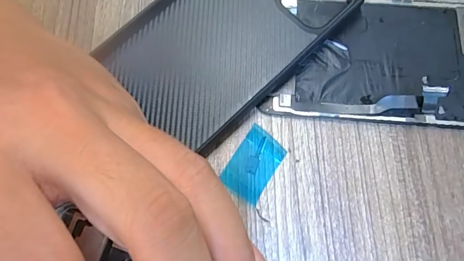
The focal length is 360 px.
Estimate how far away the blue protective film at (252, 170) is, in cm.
18.5
